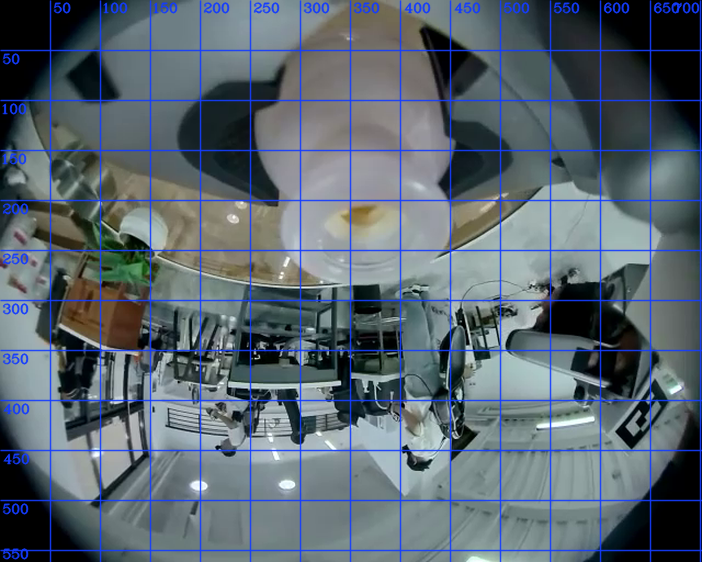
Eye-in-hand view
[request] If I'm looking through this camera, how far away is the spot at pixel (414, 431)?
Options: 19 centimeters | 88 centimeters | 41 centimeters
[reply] 88 centimeters
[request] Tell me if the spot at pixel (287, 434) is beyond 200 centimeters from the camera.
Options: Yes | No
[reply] Yes
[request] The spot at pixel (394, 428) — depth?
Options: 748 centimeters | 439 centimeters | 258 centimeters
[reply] 258 centimeters
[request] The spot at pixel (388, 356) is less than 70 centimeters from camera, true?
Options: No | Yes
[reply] No
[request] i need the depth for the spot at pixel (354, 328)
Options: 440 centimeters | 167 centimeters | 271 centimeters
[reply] 167 centimeters
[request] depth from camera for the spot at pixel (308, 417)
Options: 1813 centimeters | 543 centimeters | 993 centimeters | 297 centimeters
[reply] 543 centimeters
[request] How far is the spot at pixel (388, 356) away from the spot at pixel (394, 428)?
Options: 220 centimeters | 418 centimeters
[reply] 220 centimeters
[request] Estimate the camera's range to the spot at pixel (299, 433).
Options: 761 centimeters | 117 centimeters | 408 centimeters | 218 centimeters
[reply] 117 centimeters
